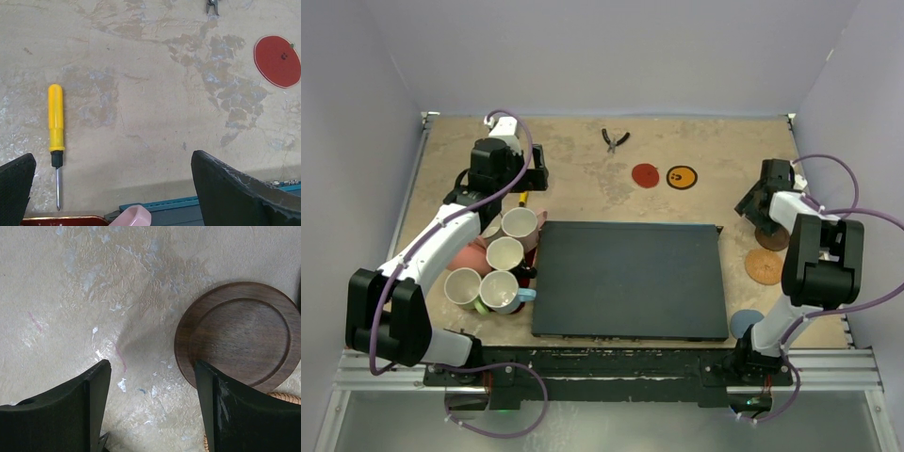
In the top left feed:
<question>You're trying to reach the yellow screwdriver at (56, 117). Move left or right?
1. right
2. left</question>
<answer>2</answer>
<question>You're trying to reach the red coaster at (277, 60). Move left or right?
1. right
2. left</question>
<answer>1</answer>
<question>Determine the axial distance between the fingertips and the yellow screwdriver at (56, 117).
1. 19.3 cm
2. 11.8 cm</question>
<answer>2</answer>
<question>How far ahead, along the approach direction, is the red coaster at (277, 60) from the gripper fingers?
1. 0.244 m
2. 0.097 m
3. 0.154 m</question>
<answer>1</answer>
